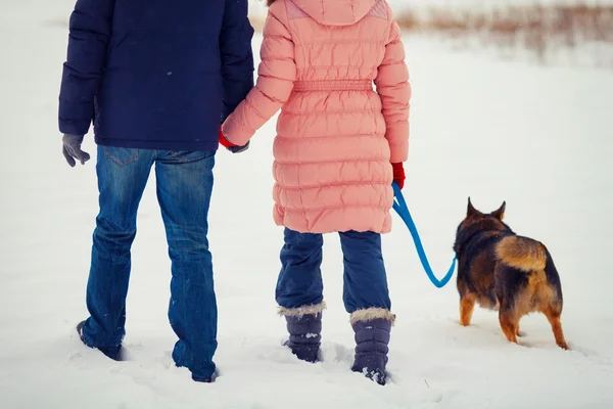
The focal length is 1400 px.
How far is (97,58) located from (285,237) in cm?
168

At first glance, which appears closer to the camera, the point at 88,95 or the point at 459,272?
the point at 88,95

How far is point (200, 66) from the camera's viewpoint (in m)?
5.42

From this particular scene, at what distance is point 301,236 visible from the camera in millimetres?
6398

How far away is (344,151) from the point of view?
19.8 ft

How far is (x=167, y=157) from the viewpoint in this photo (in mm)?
5453

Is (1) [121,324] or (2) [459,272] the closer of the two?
(1) [121,324]

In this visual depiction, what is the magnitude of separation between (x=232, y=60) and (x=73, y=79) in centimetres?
81

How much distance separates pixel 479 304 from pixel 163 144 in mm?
3632

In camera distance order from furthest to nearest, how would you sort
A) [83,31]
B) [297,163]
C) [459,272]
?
1. [459,272]
2. [297,163]
3. [83,31]

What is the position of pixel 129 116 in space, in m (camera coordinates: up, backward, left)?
(0.33, -5.29, 0.67)

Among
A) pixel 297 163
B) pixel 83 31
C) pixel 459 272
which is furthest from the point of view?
pixel 459 272

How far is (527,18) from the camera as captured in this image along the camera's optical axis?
25.7 meters

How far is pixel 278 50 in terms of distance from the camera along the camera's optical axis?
591 centimetres

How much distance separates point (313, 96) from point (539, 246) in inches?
80.1

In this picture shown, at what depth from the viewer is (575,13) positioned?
2566 cm

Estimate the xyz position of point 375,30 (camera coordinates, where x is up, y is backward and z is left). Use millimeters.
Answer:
(761, -6105, -301)

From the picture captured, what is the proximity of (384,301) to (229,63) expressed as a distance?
1.26 meters

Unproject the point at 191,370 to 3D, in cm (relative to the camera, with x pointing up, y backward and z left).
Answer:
(-67, -564, 46)

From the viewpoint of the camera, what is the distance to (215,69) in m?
5.54

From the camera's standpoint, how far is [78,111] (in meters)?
5.30

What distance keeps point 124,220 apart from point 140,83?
1.96ft

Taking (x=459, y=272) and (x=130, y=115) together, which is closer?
(x=130, y=115)
